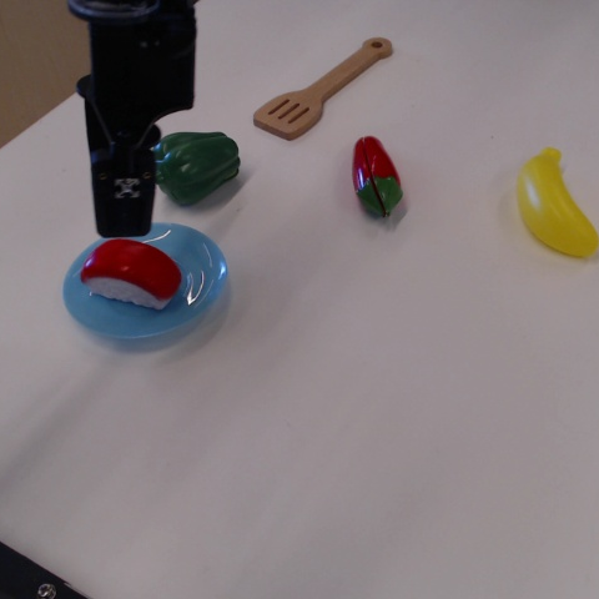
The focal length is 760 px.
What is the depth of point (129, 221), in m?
0.379
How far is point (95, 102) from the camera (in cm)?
35.5
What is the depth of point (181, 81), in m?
0.356
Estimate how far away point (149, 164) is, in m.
0.349
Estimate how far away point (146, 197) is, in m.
0.362
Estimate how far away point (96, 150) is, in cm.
41.5
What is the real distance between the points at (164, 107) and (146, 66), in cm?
2.1
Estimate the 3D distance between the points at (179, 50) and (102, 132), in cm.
8.7
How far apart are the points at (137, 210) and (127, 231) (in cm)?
1.4
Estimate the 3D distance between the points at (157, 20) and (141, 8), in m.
0.008
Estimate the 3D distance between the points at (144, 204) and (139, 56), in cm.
7.1
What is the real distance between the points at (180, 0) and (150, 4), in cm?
1.7
